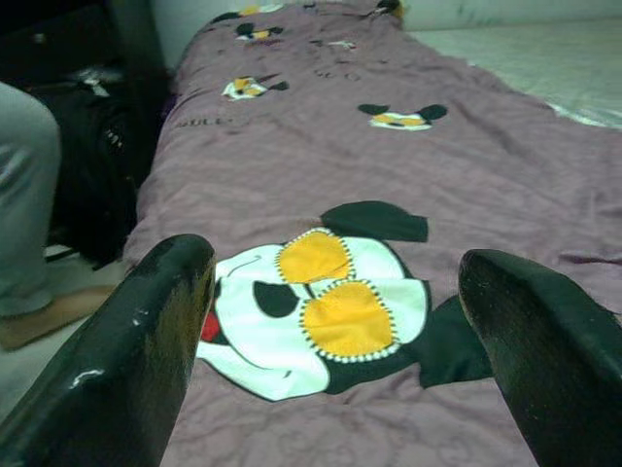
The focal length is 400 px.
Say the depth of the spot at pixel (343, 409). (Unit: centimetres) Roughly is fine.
~22 cm
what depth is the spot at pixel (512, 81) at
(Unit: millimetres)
~830 mm
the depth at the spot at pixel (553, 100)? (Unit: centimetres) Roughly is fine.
~72 cm
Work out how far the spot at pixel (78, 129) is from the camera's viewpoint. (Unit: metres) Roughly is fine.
~0.82 m
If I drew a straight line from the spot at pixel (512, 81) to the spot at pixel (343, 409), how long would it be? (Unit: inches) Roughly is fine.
~33 in
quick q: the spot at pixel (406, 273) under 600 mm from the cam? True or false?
true
